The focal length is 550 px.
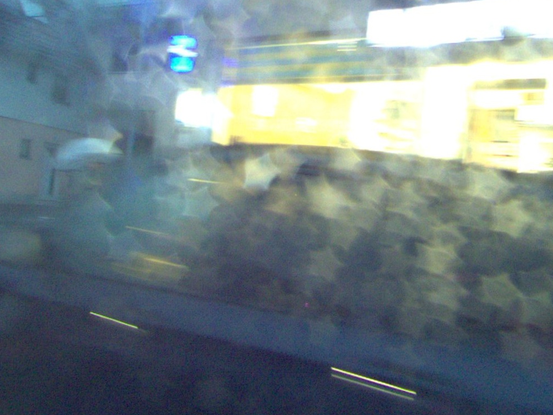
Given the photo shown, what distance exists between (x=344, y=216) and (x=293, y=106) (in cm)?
681

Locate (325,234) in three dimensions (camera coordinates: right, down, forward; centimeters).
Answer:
(17, 9, 186)

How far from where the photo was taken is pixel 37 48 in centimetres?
488

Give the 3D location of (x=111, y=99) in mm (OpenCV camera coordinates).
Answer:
(-6359, -4000, 20910)

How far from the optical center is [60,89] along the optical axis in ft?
72.6

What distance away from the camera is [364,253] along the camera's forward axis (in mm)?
1787

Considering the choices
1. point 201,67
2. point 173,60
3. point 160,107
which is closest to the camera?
point 173,60

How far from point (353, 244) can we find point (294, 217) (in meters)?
0.24

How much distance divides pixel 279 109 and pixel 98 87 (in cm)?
1513

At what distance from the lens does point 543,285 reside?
150 cm

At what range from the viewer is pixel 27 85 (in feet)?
61.3

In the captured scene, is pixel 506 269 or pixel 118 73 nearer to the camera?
pixel 506 269

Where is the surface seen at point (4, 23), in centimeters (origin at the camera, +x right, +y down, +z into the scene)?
(-235, -153, 466)

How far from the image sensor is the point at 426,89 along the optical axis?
5907 millimetres

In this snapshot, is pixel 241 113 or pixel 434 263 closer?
pixel 434 263

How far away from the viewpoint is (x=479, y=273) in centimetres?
156

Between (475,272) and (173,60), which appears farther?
(173,60)

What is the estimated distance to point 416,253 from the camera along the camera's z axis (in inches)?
66.4

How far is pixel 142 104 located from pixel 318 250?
63.5 feet

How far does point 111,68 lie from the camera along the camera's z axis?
68.9 feet

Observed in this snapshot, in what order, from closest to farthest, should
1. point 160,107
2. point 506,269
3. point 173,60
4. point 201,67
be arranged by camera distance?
point 506,269 → point 173,60 → point 201,67 → point 160,107

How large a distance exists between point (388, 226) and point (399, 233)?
40mm

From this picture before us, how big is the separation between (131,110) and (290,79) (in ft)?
48.3
